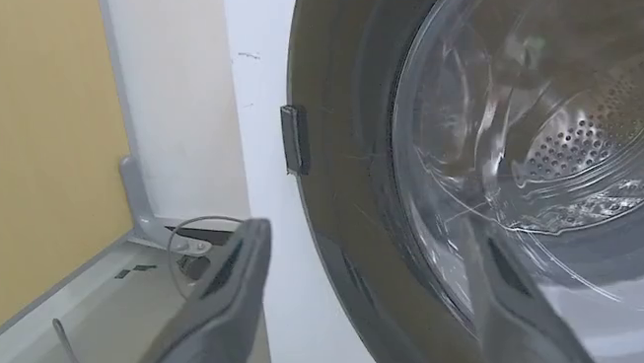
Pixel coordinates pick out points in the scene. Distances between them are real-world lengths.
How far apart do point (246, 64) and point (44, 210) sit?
0.69 m

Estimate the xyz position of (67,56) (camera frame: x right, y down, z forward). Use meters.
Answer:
(-0.470, -0.230, 0.949)

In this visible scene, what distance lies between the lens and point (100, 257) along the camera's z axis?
3.502 ft

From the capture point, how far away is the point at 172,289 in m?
1.07

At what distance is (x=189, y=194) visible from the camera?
3.836ft

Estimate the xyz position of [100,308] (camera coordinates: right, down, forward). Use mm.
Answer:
(-455, 262, 1029)

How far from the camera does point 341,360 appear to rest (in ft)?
1.78

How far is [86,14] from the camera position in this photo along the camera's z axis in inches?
38.46

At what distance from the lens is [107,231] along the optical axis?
1.08 meters

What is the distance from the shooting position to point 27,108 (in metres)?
0.89

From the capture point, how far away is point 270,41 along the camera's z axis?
0.42 m

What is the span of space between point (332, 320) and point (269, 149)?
0.20 m

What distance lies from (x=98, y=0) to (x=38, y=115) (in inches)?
10.34

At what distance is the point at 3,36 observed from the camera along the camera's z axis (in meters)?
0.83

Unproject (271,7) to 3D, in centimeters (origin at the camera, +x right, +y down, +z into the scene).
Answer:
(-4.1, -14.2, 40.8)
